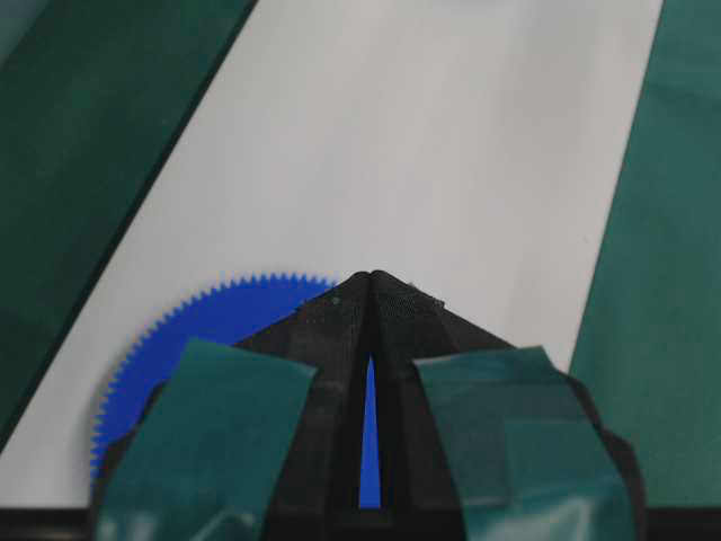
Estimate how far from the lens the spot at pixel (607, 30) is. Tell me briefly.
16 inches from the camera.
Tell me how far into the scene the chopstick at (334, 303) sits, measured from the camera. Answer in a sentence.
I can't see the chopstick here.
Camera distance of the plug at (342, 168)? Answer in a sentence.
I can't see the plug here.
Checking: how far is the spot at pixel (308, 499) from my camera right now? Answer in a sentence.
It's roughly 3 inches from the lens.
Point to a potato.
I can't see the potato here.
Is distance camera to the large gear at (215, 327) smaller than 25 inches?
yep
